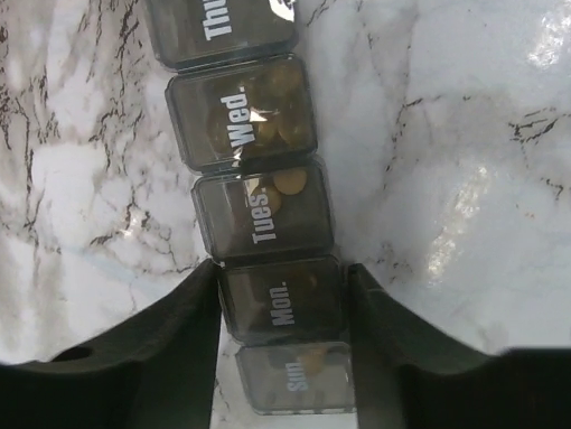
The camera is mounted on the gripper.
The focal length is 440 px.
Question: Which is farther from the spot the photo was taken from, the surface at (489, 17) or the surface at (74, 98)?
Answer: The surface at (74, 98).

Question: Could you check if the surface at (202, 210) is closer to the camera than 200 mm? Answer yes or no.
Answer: Yes.

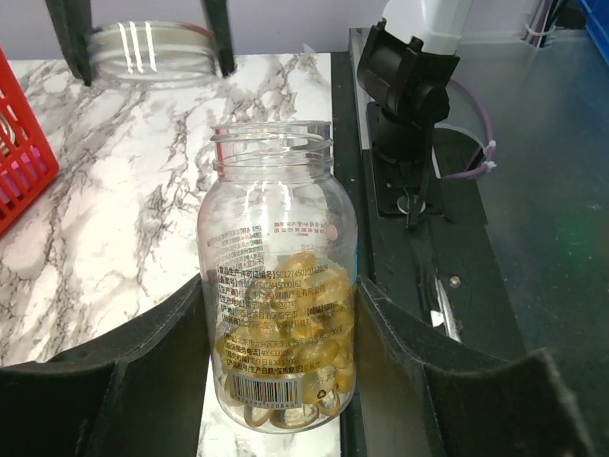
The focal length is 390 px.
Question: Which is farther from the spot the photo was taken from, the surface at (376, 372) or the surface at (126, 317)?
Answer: The surface at (126, 317).

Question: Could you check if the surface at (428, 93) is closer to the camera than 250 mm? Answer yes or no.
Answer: No.

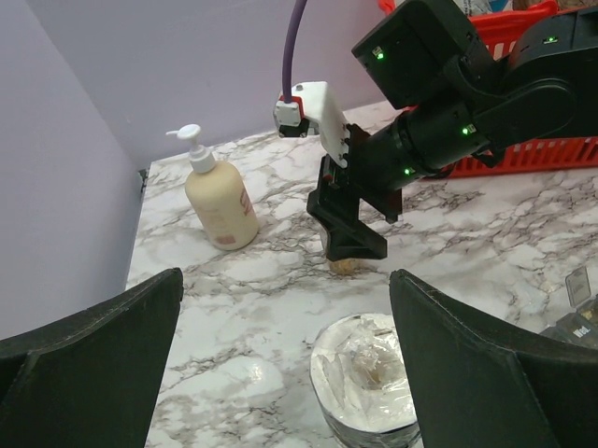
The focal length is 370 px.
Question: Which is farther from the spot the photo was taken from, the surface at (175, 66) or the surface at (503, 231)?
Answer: The surface at (175, 66).

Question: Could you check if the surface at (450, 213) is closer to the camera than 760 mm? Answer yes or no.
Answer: Yes.

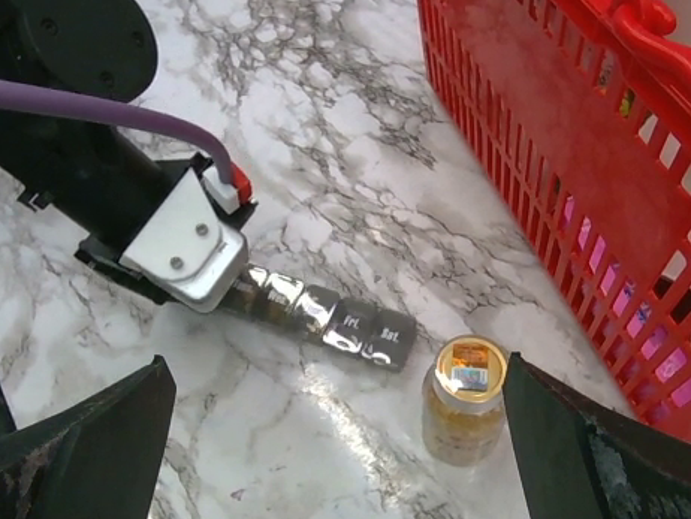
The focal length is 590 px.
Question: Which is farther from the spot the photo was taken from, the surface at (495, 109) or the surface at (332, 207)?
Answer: The surface at (332, 207).

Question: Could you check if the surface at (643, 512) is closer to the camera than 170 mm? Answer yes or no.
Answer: Yes.

